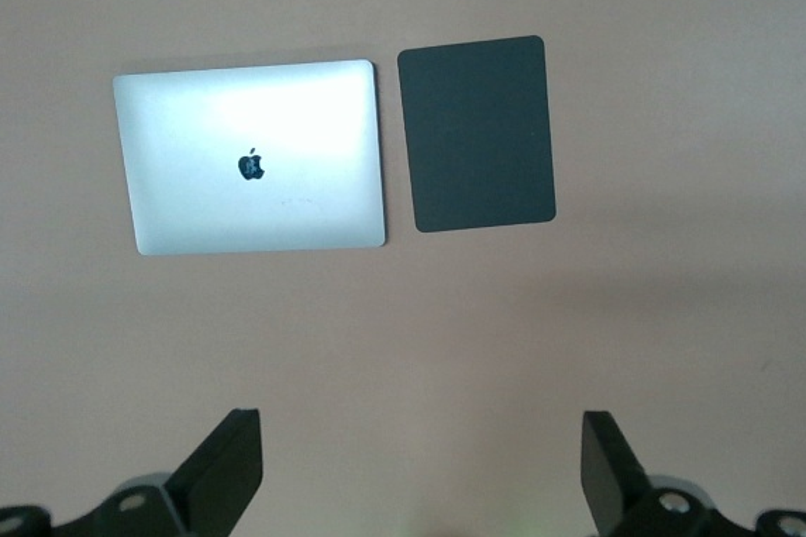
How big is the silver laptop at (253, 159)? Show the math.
Physical size ≈ 30.4 cm
Edges: (126, 168), (378, 152)
Size in the image = sqrt((378 - 126)^2 + (168 - 152)^2) = 253 px
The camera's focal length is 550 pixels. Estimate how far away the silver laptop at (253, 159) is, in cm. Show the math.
Distance = focal length * physical size / size in the image = 550 * 30.4 / 253 = 66.1 cm
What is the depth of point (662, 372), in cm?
66.1
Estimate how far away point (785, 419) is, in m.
0.664
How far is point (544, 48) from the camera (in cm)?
60.5
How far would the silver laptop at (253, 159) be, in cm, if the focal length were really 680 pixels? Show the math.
Distance = focal length * physical size / size in the image = 680 * 30.4 / 253 = 81.7 cm
